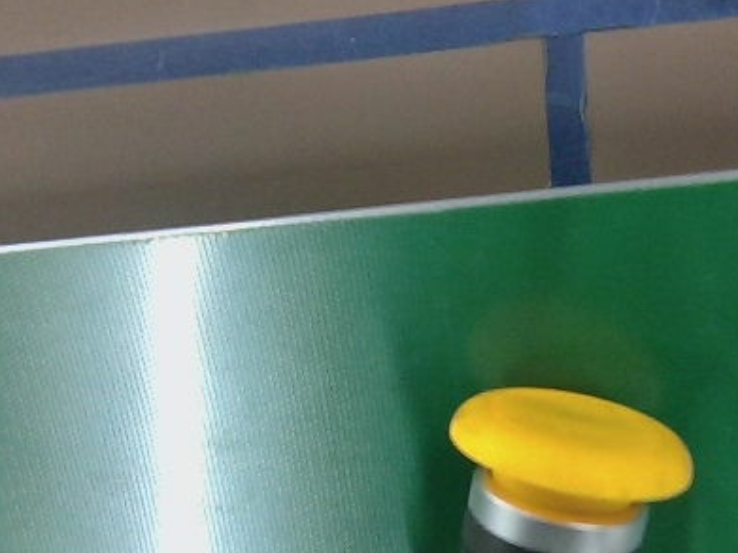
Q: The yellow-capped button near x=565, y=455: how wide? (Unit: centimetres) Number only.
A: 2.3
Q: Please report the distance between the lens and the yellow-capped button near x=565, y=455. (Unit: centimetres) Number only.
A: 14.6
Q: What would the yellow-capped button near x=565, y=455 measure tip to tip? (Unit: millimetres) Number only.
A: 42
